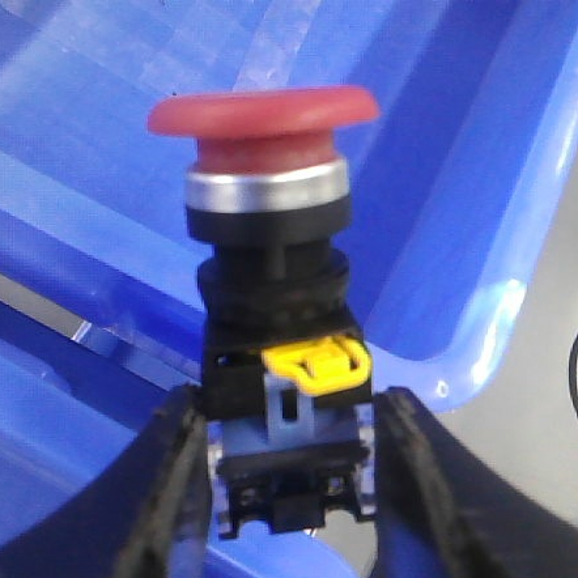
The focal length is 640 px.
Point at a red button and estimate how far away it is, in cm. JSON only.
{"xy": [247, 131], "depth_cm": 10.1}
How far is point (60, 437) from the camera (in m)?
0.170
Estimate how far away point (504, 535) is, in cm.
7.3
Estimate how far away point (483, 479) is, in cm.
8.8
